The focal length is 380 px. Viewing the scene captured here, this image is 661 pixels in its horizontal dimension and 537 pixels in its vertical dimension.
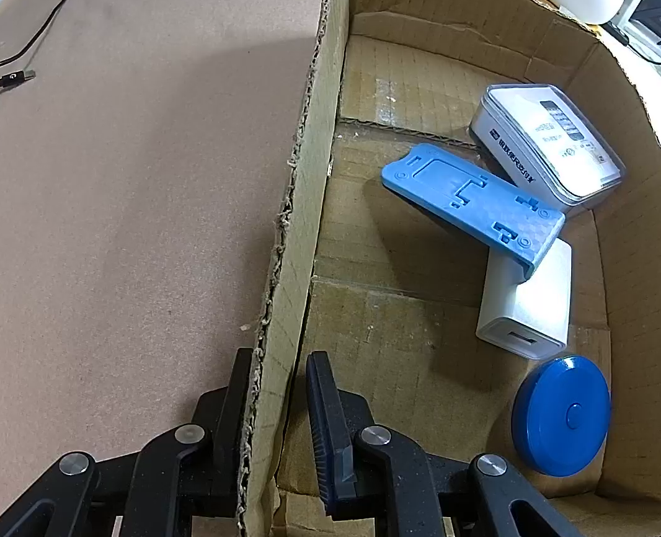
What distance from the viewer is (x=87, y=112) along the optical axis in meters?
0.167

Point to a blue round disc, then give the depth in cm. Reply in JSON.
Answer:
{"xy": [562, 413], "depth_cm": 12.3}

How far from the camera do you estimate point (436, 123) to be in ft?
0.596

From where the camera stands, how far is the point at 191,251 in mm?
148

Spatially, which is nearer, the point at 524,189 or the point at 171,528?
the point at 171,528

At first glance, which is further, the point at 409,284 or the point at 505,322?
the point at 409,284

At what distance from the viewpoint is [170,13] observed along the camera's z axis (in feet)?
0.676

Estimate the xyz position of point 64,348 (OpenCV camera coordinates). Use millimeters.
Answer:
(-107, 34, 125)

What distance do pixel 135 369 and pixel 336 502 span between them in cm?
9.8

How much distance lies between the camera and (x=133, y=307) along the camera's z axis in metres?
0.136

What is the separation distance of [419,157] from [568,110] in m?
0.100

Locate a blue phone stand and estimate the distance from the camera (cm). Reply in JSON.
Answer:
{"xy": [472, 203], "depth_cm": 14.4}

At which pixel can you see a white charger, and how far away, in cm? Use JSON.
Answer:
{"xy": [529, 308], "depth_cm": 12.5}

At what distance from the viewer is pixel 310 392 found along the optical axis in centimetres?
10.4

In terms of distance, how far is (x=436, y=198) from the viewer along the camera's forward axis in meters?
0.147

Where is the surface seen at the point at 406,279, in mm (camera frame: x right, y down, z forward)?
(30, 4, 150)

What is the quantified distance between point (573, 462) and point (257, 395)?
0.132 m

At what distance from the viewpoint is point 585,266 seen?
16.7cm

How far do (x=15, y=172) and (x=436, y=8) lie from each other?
0.851ft

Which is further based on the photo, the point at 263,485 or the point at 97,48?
the point at 97,48
